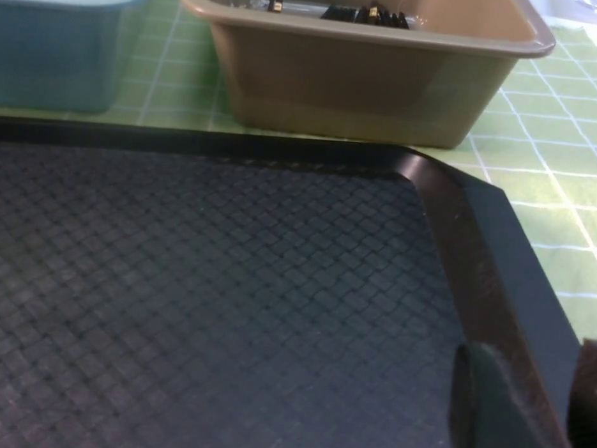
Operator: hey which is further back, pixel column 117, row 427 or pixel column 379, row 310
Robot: Pixel column 379, row 310
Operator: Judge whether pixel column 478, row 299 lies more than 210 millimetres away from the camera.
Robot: Yes
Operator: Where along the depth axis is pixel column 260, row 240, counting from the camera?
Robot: Approximately 298 millimetres
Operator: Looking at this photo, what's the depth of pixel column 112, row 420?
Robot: Approximately 221 millimetres
